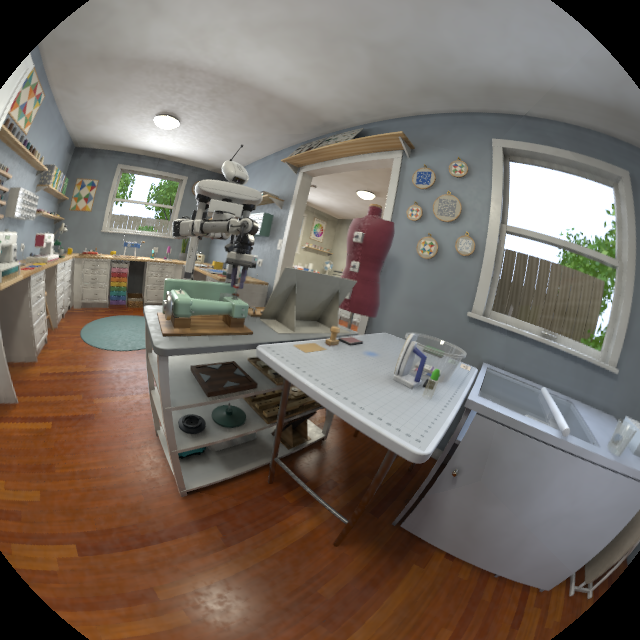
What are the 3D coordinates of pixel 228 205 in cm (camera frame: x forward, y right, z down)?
(120.3, -53.2, -66.6)

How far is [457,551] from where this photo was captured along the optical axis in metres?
0.538

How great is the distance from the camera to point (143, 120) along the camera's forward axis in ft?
4.923

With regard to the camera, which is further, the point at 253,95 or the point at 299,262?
the point at 299,262

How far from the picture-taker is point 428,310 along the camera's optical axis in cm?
141.1

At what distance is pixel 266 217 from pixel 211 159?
1833mm

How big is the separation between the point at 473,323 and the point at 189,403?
4.819ft

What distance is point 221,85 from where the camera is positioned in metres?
1.179

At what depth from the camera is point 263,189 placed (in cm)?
274.2

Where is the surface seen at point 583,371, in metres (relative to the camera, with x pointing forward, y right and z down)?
(0.700, 1.453, 0.284)

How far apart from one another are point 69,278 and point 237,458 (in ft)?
10.895

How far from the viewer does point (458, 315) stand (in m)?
1.274

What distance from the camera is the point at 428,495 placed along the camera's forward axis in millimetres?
686

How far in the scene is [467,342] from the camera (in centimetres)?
123.3

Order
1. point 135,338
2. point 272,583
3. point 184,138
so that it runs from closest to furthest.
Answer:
point 272,583
point 135,338
point 184,138

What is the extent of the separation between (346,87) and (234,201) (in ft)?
4.145

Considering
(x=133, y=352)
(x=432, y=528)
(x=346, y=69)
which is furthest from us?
(x=133, y=352)

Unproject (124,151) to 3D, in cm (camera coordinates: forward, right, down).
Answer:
(219.3, -315.0, -271.5)

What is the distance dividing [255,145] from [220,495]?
136.76 inches

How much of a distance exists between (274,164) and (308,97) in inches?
52.33

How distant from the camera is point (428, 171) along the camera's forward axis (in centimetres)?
131.6

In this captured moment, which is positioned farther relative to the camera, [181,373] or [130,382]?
[130,382]
